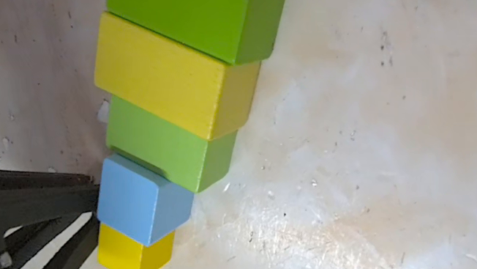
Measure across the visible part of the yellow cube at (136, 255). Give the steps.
Actual size ≈ 3.3 cm
Edge pixels: (98, 251), (169, 259)
Size in the image = √((169 − 98)² + (259 − 251)²) = 71 px
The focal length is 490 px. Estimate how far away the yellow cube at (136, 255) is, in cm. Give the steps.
Distance = focal length × actual size / size in the image = 490 × 3.3 / 71 = 22.8 cm
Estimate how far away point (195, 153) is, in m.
0.198
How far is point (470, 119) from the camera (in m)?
0.179
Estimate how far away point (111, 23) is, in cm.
19.4
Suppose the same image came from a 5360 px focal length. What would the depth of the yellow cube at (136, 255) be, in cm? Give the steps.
Distance = focal length × actual size / size in the image = 5360 × 3.3 / 71 = 249.1 cm
